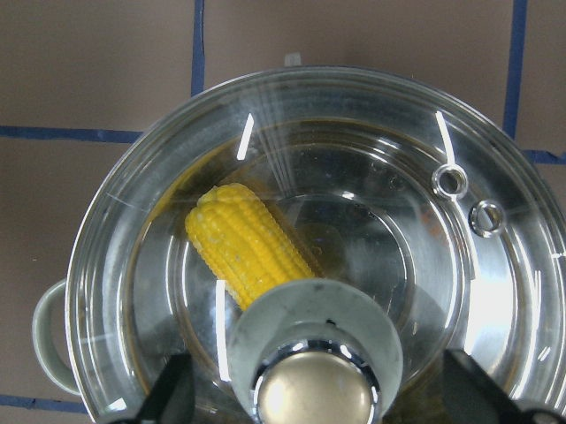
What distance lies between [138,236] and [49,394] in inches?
9.18

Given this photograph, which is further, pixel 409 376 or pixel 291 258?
pixel 409 376

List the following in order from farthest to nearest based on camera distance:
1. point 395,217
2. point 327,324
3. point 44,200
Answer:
point 44,200 → point 395,217 → point 327,324

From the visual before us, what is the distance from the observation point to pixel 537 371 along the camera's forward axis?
0.662 ft

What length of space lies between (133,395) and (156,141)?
0.13 metres

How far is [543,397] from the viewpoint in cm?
19.7

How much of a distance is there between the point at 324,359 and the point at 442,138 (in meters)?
0.13

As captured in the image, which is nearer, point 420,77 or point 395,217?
point 395,217

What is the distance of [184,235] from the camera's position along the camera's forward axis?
24.9 cm

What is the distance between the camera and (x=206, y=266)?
266mm

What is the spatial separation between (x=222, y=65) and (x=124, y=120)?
0.295 ft

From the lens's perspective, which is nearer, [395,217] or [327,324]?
[327,324]

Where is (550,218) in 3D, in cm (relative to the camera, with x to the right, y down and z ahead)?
(12.7, 0.3, 19.6)

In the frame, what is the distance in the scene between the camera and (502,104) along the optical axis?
1.002 ft

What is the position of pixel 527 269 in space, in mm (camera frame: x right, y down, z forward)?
(122, 29, 207)

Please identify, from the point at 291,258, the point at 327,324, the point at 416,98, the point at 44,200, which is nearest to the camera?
the point at 327,324

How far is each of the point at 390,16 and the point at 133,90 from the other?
20.5cm

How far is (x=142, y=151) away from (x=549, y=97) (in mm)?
289

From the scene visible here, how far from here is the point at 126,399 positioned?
21.6cm

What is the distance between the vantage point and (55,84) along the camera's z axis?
33.0cm

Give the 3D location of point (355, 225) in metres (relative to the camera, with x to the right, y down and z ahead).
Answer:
(0.050, 0.010, 0.287)

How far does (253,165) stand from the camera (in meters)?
0.24

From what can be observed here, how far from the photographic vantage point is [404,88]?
7.91 inches
